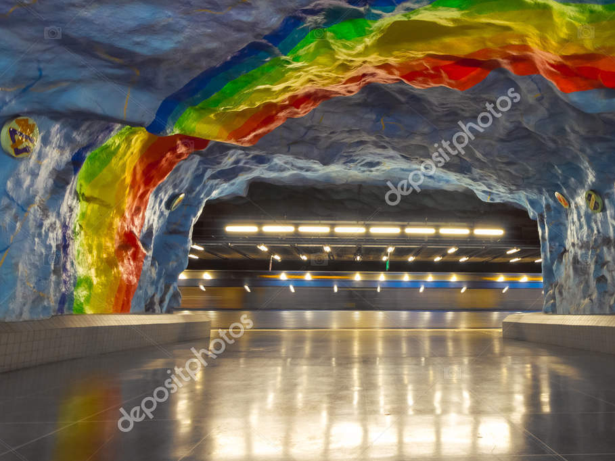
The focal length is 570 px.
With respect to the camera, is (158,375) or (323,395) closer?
(323,395)

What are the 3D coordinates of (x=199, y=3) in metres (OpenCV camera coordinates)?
(-0.94, -2.06, 5.43)

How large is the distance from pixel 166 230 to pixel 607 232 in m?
9.47

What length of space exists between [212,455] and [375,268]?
20.9m

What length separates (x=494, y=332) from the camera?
59.1 ft

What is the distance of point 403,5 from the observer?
544cm

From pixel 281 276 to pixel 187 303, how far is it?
157 inches

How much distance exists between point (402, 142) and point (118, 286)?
5.97 metres

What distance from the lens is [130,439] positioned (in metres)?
4.20

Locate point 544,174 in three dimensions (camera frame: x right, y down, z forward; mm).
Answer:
(4925, -1160, 11310)

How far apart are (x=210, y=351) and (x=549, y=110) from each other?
7229 millimetres

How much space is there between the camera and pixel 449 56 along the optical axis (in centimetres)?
739

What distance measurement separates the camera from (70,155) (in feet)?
27.9

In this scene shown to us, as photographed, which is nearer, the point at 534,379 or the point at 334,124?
the point at 534,379

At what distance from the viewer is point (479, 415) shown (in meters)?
4.56

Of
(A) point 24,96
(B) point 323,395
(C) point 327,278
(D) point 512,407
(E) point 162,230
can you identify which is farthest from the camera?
(C) point 327,278

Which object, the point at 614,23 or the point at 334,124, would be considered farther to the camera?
the point at 334,124

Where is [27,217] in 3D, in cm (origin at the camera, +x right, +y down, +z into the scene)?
(-352, -15, 800)

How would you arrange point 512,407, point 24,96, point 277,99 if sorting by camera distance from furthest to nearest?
point 277,99 → point 24,96 → point 512,407

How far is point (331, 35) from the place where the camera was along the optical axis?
626 centimetres

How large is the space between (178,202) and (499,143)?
6.97 m

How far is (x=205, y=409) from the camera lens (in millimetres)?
5129

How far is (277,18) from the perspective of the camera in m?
5.68
